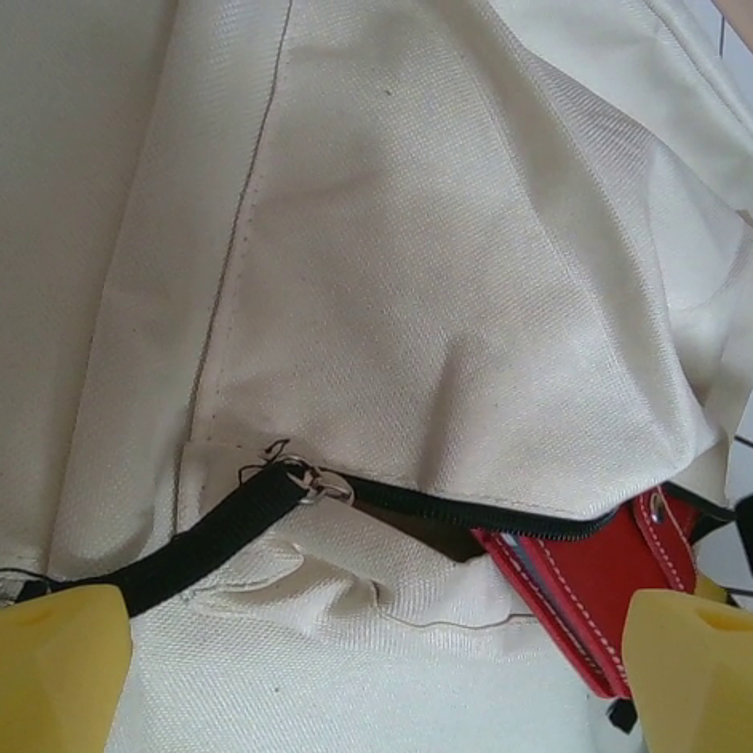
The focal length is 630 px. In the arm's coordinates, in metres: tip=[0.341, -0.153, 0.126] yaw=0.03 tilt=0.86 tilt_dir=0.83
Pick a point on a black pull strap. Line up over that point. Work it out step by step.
Black pull strap: at (267, 496)
Where the gripper would land: (236, 573)
Offset right in the picture ≈ 0.000 m
Offset up in the picture ≈ 0.016 m
Picture right, in the arm's axes = (cos(yaw), sin(yaw)) = (cos(0.03), sin(0.03)) = (1.000, 0.030)
Picture up, in the arm's axes = (-sin(yaw), cos(yaw)) = (-0.030, 1.000)
Move = offset right × picture right + offset up × picture up = 0.000 × (1.000, 0.030) + 0.016 × (-0.030, 1.000) = (0.000, 0.016) m
Goal = tip + move = (0.341, -0.153) + (0.000, 0.016) = (0.341, -0.137) m
Distance to move = √(0.000² + 0.016²) = 0.016 m
Lined up before moving (within 0.02 m)? 0.016 < 0.02, so yes
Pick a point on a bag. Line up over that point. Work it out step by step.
Bag: at (448, 247)
Where the gripper would land: (236, 573)
Offset right in the picture ≈ 0.046 m
Offset up in the picture ≈ 0.075 m
Picture right, in the arm's axes = (cos(yaw), sin(yaw)) = (cos(0.03), sin(0.03)) = (1.000, 0.030)
Picture up, in the arm's axes = (-sin(yaw), cos(yaw)) = (-0.030, 1.000)
Move = offset right × picture right + offset up × picture up = 0.046 × (1.000, 0.030) + 0.075 × (-0.030, 1.000) = (0.044, 0.076) m
Goal = tip + move = (0.341, -0.153) + (0.044, 0.076) = (0.385, -0.077) m
Distance to move = √(0.044² + 0.076²) = 0.088 m
Lined up before moving (within 0.02 m)? 0.088 ≥ 0.02, so no
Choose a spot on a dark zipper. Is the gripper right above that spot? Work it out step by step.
Dark zipper: at (395, 499)
Where the gripper would land: (236, 573)
Offset right in the picture ≈ 0.033 m
Offset up in the picture ≈ 0.015 m
Picture right, in the arm's axes = (cos(yaw), sin(yaw)) = (cos(0.03), sin(0.03)) = (1.000, 0.030)
Picture up, in the arm's axes = (-sin(yaw), cos(yaw)) = (-0.030, 1.000)
Move = offset right × picture right + offset up × picture up = 0.033 × (1.000, 0.030) + 0.015 × (-0.030, 1.000) = (0.033, 0.016) m
Goal = tip + move = (0.341, -0.153) + (0.033, 0.016) = (0.374, -0.137) m
Distance to move = √(0.033² + 0.016²) = 0.037 m
Lined up (within 0.02 m)? 0.037 ≥ 0.02, so no
